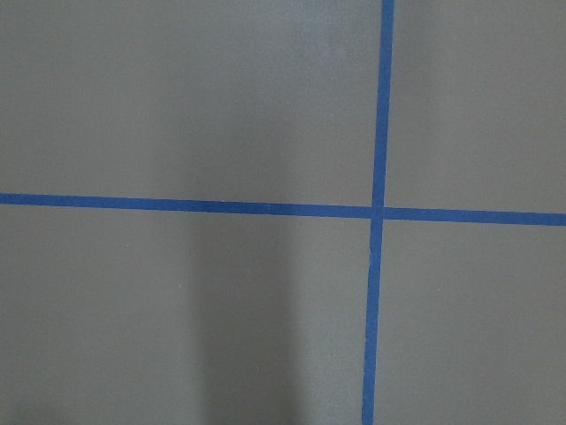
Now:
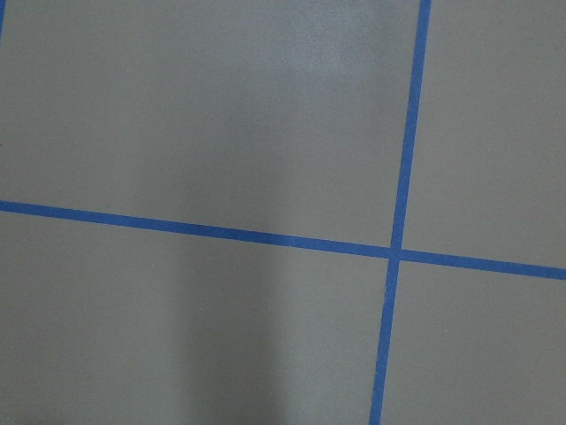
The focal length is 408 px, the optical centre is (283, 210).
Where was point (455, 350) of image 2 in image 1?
[450, 310]
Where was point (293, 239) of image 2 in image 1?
[268, 206]
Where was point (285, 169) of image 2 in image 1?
[254, 133]
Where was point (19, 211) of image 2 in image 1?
out of view
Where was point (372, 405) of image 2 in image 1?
[365, 372]
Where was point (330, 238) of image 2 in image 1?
[307, 202]
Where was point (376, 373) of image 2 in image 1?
[366, 339]
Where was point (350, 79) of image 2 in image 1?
[315, 29]
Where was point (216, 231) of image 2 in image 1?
[189, 204]
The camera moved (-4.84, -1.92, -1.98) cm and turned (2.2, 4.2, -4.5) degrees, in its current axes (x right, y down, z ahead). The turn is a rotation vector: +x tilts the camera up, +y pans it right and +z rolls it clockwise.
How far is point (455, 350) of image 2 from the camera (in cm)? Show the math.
Match in image 1: (450, 310)
Lens distortion: small
Without the rotation = (450, 310) rotated by (-2.2, -4.2, 4.5) degrees = (409, 335)
Parallax in x = 409 - 455 = -46 px
Pixels from centre = 409 - 283 = 126 px
Depth = (focal length × move right - pixels from centre × move ahead) / parallax = (408 × (-4.84) - 126 × (-1.98)) / (-46) = (-1974.72 - (-249.48)) / (-46) = -1725.24 / (-46) = 37.5 cm
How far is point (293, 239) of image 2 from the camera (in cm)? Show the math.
Match in image 1: (268, 206)
Lens distortion: small
Without the rotation = (268, 206) rotated by (-2.2, -4.2, 4.5) degrees = (238, 219)
Parallax in x = 238 - 293 = -55 px
Pixels from centre = 238 - 283 = -45 px
Depth = (focal length × move right - pixels from centre × move ahead) / parallax = (408 × (-4.84) - (-45) × (-1.98)) / (-55) = (-1974.72 - 89.1) / (-55) = -2063.82 / (-55) = 37.5 cm
